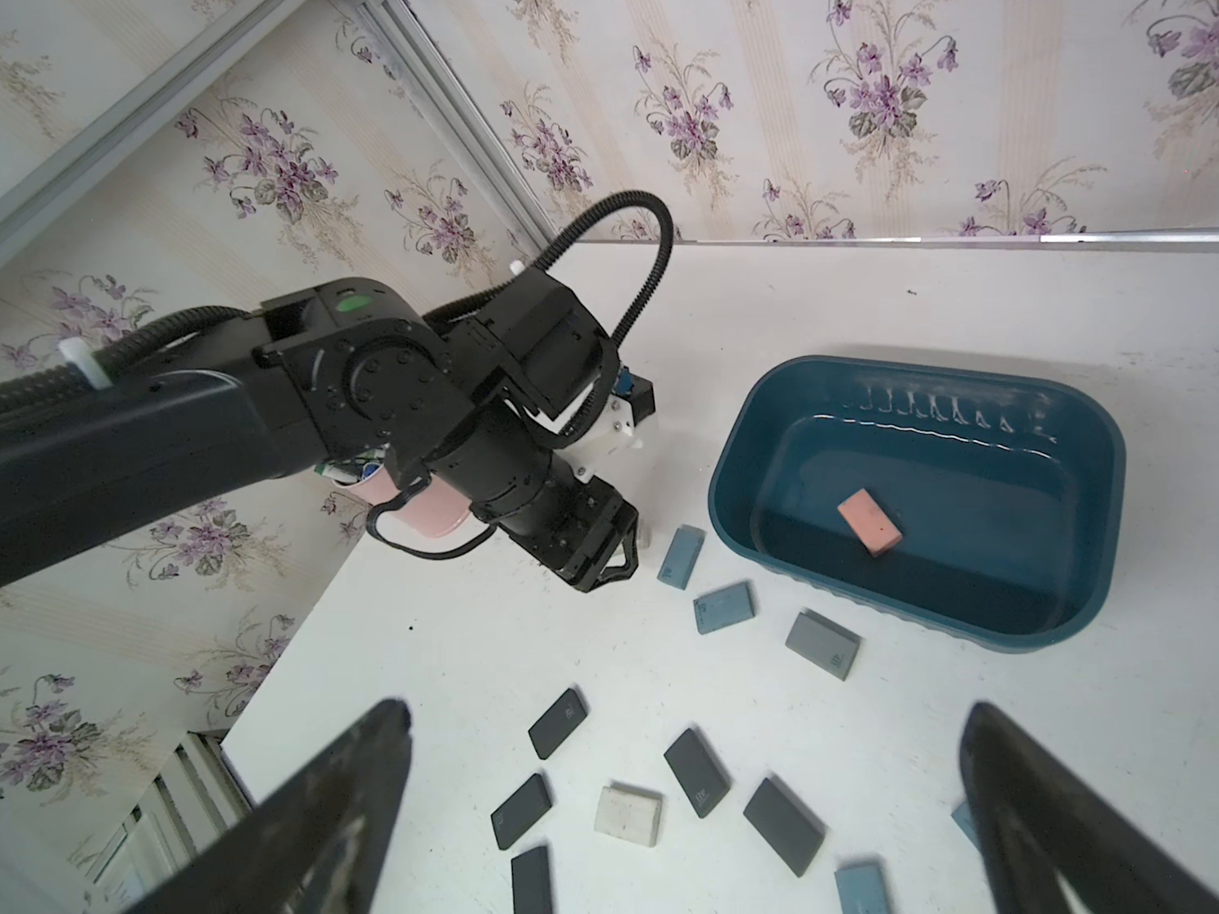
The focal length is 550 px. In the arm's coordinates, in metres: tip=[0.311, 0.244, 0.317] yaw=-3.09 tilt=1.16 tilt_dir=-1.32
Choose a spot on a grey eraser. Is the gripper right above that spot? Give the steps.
Grey eraser: pixel (829, 645)
Where the gripper would land: (896, 836)
Gap right in the picture ≈ -0.021 m
Gap up in the picture ≈ 0.100 m
Picture right, in the arm's axes = (cos(yaw), sin(yaw)) = (cos(-3.09), sin(-3.09)) = (-0.999, -0.052)
Picture up, in the arm's axes = (-sin(yaw), cos(yaw)) = (0.052, -0.999)
Move = gap right × picture right + gap up × picture up = -0.021 × (-0.999, -0.052) + 0.100 × (0.052, -0.999) = (0.026, -0.099) m
New position = tip + move = (0.311, 0.244) + (0.026, -0.099) = (0.337, 0.145) m
Length of the move = √(0.026² + (-0.099)²) = 0.102 m
Lined up (within 0.02 m)? 0.102 ≥ 0.02, so no
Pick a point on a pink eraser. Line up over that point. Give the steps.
Pink eraser: pixel (862, 513)
Where the gripper would land: (896, 836)
Gap right in the picture ≈ 0.020 m, ignoring height (the point only appears left of the landing spot because of the viewpoint)
Gap up in the picture ≈ 0.184 m
Picture right, in the arm's axes = (cos(yaw), sin(yaw)) = (cos(-3.09), sin(-3.09)) = (-0.999, -0.052)
Picture up, in the arm's axes = (-sin(yaw), cos(yaw)) = (0.052, -0.999)
Move = gap right × picture right + gap up × picture up = 0.020 × (-0.999, -0.052) + 0.184 × (0.052, -0.999) = (-0.010, -0.185) m
New position = tip + move = (0.311, 0.244) + (-0.010, -0.185) = (0.301, 0.059) m
Length of the move = √((-0.010)² + (-0.185)²) = 0.185 m
Lined up before the move (within 0.02 m)? 0.185 ≥ 0.02, so no
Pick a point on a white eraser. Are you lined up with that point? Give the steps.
White eraser: pixel (627, 809)
Where the gripper would land: (896, 836)
Gap right in the picture ≈ -0.173 m
Gap up in the picture ≈ 0.016 m
Picture right, in the arm's axes = (cos(yaw), sin(yaw)) = (cos(-3.09), sin(-3.09)) = (-0.999, -0.052)
Picture up, in the arm's axes = (-sin(yaw), cos(yaw)) = (0.052, -0.999)
Move = gap right × picture right + gap up × picture up = -0.173 × (-0.999, -0.052) + 0.016 × (0.052, -0.999) = (0.174, -0.007) m
New position = tip + move = (0.311, 0.244) + (0.174, -0.007) = (0.485, 0.237) m
Length of the move = √(0.174² + (-0.007)²) = 0.174 m
Lined up (within 0.02 m)? 0.174 ≥ 0.02, so no
